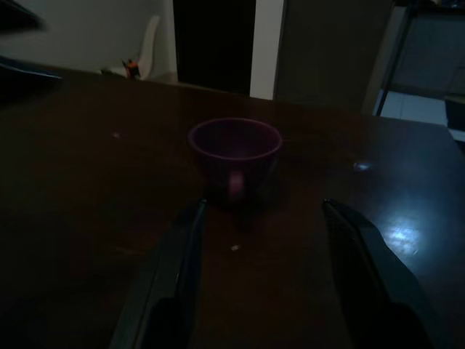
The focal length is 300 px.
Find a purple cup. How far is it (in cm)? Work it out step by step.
Position in the image: (236, 149)
Opposite edges: (201, 171), (279, 134)
Size in the image = sqrt((279 - 201)^2 + (171 - 134)^2) = 86 px
Actual size: about 8.5 cm
Distance from the camera = focal length * actual size / size in the image = 300 * 8.5 / 86 = 29.7 cm
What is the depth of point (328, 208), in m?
0.101
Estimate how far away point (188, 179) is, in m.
0.320
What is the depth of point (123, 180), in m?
0.314
